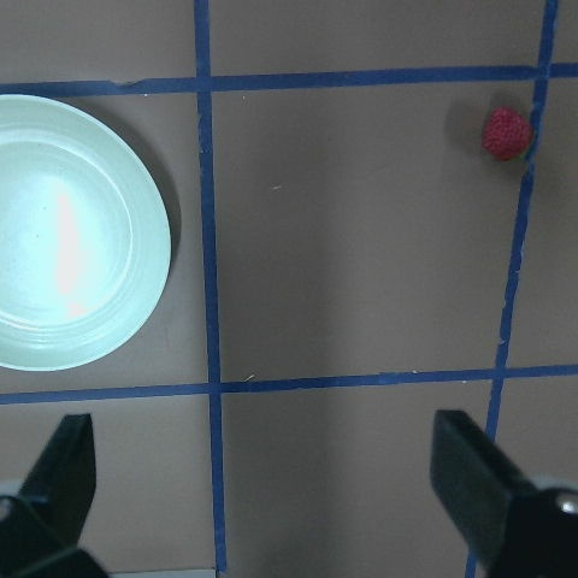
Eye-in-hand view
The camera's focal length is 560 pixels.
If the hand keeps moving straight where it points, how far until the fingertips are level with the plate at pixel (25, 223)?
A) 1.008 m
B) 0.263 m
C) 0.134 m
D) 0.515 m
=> B) 0.263 m
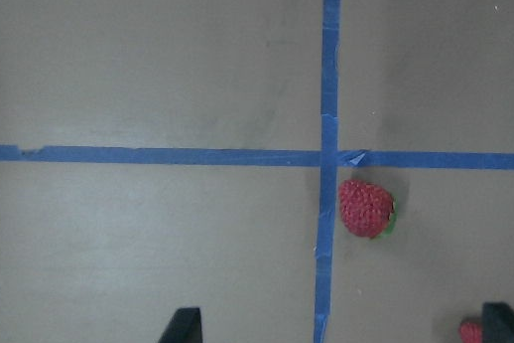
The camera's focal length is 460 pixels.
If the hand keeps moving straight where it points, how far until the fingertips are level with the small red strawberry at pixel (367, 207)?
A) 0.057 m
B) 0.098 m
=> B) 0.098 m
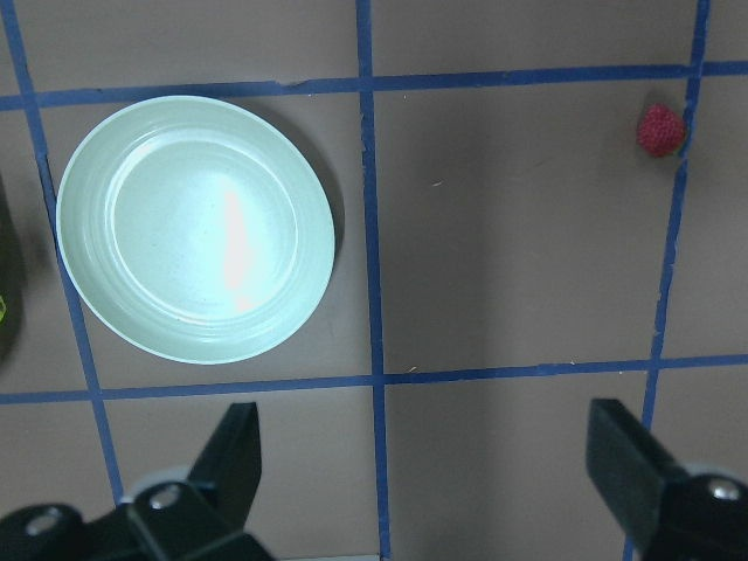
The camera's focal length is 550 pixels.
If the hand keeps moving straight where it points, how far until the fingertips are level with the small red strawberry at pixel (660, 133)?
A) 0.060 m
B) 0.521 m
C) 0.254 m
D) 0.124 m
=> C) 0.254 m
